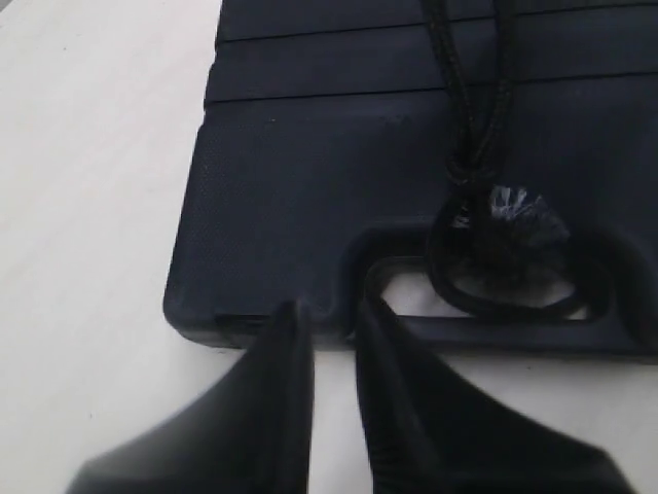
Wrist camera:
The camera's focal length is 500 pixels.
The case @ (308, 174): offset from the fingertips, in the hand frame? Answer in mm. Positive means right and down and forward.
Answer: (-10, -15, 113)
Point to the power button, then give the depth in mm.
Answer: not in view
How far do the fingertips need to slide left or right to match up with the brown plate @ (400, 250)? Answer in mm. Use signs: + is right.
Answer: no brown plate visible
